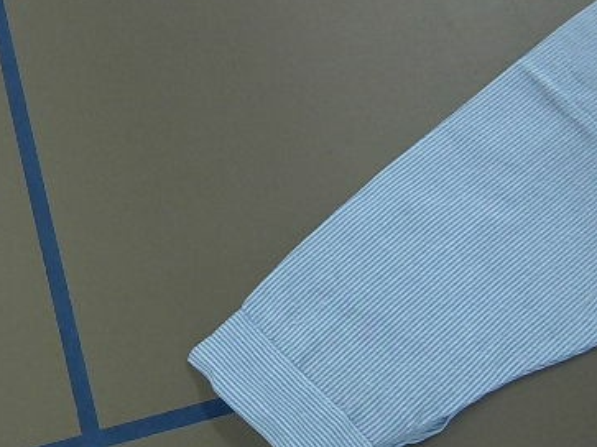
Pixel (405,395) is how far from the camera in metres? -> ~0.426 meters
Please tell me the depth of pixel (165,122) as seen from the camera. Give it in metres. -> ~0.468 meters
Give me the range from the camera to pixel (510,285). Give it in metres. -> ~0.461 meters
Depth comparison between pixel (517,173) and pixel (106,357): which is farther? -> Pixel (517,173)
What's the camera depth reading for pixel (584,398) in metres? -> ~0.446 meters
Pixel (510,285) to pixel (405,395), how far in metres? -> ~0.094 meters
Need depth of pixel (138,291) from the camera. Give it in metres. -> ~0.431 meters
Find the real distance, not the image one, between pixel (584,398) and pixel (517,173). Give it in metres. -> ~0.138 meters
